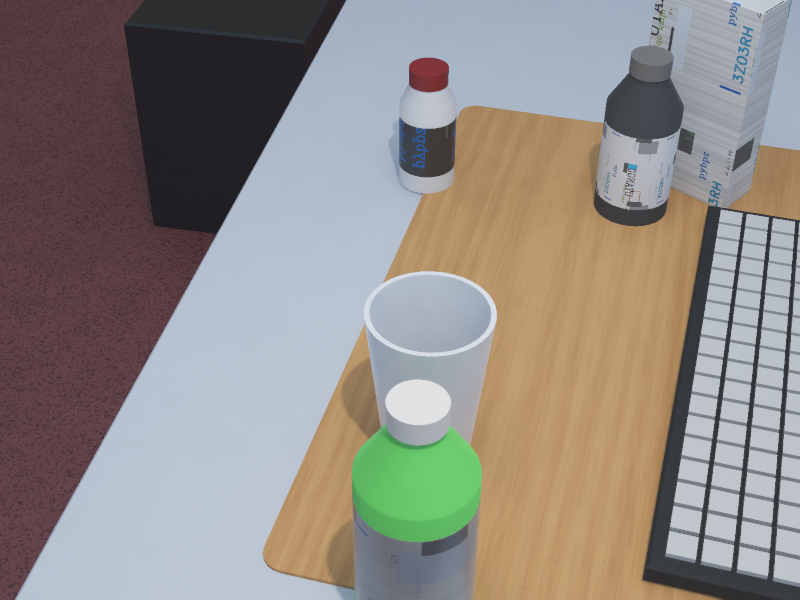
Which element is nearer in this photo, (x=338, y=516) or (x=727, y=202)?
(x=338, y=516)

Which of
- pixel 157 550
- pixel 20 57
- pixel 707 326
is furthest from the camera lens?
pixel 20 57

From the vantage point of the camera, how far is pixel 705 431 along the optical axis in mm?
733

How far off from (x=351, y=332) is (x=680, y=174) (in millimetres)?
304

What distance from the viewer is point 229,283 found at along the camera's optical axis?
2.863 feet

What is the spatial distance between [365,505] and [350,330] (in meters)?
0.270

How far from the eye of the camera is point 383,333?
70.7 cm

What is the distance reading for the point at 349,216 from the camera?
938mm

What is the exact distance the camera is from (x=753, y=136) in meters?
0.919

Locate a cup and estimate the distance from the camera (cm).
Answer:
(431, 327), 72.3 cm

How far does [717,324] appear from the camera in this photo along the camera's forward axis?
2.658 ft

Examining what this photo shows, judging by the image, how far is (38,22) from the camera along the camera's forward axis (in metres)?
2.733

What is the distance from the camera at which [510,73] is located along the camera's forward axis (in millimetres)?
1114

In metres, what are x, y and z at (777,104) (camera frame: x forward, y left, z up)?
(1.073, -0.332, 0.172)

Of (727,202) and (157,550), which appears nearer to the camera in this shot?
(157,550)

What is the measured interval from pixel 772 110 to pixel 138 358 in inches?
43.56

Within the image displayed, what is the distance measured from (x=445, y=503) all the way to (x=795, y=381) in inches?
12.10

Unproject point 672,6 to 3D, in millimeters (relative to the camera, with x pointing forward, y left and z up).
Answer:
(886, -198, 213)
